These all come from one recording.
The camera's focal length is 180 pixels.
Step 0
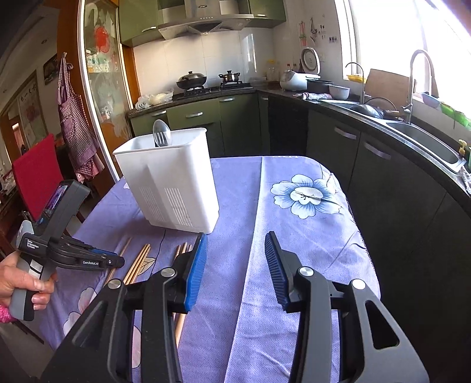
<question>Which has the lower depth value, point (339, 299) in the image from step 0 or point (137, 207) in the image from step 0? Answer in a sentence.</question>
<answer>I'd say point (339, 299) in the image from step 0.</answer>
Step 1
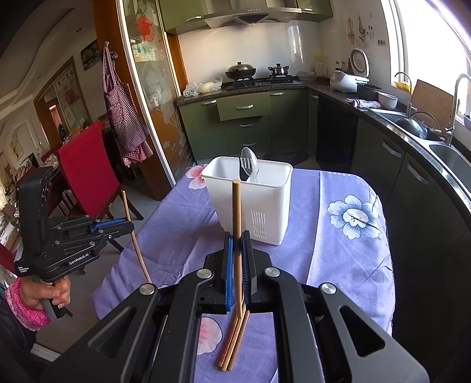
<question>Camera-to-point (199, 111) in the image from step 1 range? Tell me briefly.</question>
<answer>Depth: 1.620m.</answer>
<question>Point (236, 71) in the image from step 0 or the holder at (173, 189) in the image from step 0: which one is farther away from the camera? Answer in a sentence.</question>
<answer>Point (236, 71) in the image from step 0 is the more distant one.</answer>
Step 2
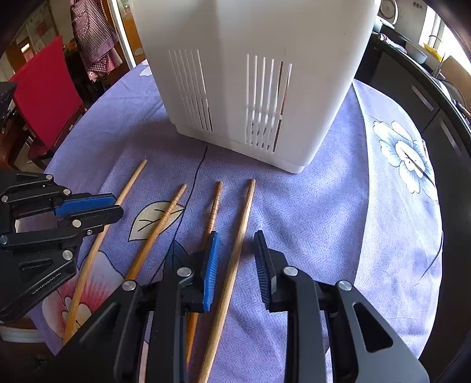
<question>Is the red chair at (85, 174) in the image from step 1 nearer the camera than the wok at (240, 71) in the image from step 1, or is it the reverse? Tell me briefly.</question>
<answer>Looks like the red chair.</answer>
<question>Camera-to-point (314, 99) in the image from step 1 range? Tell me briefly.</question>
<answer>1.321m, roughly.</answer>
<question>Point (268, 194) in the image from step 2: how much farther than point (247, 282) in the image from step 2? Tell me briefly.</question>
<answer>0.028m more distance.</answer>
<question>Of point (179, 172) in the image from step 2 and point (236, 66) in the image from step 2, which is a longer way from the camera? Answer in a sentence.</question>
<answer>Point (179, 172) in the image from step 2 sits farther back.</answer>
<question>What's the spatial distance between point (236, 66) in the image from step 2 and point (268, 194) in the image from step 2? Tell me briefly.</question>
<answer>Roughly 0.097m in a straight line.</answer>
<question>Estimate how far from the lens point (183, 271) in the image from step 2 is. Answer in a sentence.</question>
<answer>That's 0.076m.</answer>
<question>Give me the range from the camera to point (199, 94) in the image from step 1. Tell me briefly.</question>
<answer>Maybe 1.694m.</answer>
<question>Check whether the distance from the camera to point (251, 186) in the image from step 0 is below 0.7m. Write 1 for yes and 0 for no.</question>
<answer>1</answer>
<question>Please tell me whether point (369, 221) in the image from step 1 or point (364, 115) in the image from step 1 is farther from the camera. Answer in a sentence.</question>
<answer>The farther one is point (364, 115) in the image from step 1.</answer>
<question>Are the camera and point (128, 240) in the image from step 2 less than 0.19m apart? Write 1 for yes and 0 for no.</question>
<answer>1</answer>
